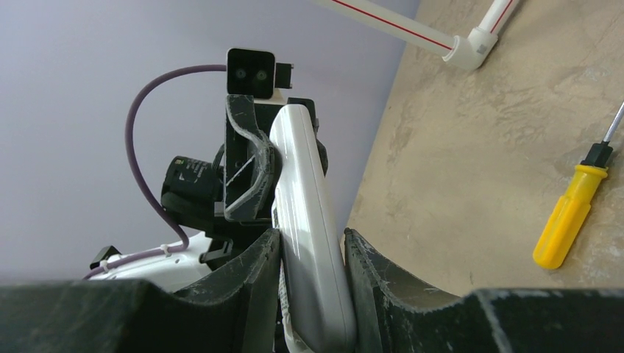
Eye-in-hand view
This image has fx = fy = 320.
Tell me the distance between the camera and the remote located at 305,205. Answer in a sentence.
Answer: That's 138 mm.
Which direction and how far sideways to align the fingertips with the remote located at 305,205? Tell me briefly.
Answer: 4 mm to the left, roughly.
